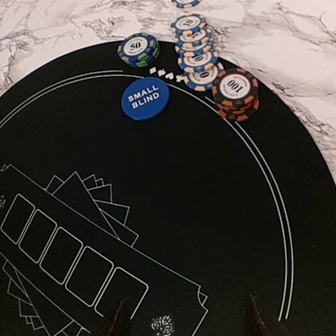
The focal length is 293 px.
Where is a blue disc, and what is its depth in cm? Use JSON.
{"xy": [145, 98], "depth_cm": 27.6}
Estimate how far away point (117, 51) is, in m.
0.31
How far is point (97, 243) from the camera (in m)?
0.24
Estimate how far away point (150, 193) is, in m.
0.25
